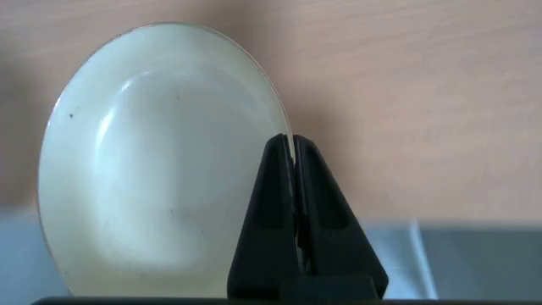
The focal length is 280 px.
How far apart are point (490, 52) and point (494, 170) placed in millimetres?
82

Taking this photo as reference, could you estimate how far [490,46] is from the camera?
0.186m

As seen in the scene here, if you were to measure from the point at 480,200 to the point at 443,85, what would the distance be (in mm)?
78

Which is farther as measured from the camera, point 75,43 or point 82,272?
point 75,43

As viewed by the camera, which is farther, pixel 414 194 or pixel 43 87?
pixel 43 87

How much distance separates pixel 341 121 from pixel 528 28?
0.442 feet

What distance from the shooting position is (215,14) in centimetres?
25.5

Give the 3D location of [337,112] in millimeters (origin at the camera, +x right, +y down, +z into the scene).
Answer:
(48, -28, 202)

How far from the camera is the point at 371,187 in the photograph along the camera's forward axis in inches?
7.19

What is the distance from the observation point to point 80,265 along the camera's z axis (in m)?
0.156

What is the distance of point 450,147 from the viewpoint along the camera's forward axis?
0.177m

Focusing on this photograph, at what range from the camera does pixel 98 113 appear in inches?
6.89

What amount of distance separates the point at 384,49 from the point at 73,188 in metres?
0.232

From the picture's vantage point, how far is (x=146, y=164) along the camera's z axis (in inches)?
6.72

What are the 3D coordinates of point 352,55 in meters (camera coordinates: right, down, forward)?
(0.062, -0.073, 0.210)

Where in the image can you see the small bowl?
(161, 152)

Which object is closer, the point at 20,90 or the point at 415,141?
the point at 415,141

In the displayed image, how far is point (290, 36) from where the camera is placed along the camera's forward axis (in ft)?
0.749
